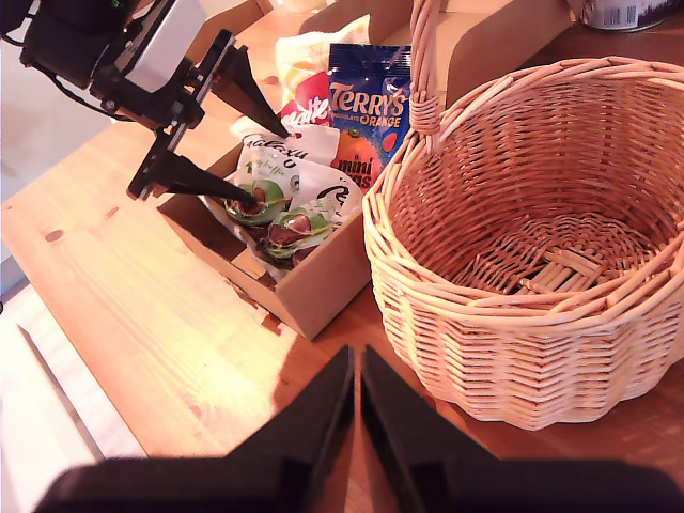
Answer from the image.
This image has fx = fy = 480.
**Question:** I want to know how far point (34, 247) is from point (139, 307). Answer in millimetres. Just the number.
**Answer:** 255

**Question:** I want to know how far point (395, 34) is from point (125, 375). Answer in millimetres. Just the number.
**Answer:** 459

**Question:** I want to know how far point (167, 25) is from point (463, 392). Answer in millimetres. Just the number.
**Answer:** 292

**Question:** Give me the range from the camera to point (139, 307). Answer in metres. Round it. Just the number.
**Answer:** 0.48

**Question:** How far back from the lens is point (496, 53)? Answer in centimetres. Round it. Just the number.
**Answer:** 44

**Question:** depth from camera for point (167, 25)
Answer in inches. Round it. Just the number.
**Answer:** 12

